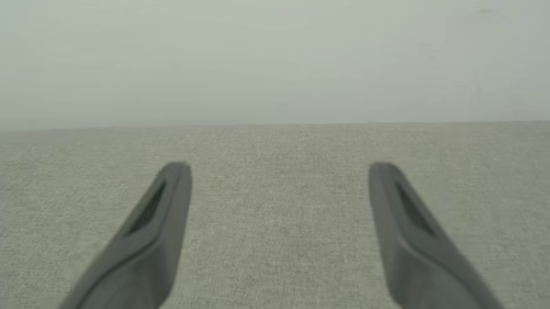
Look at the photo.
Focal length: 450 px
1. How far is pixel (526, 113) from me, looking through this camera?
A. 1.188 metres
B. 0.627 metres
B
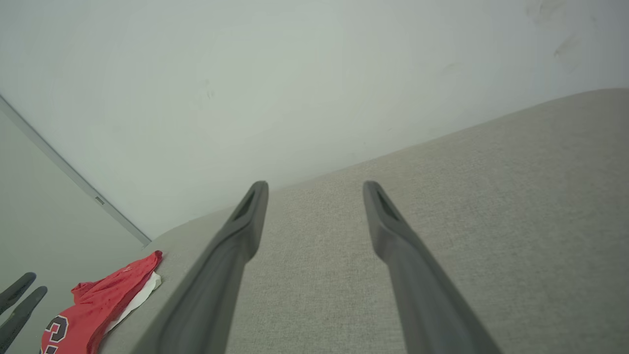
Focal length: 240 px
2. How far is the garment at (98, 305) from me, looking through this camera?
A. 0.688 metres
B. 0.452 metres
B
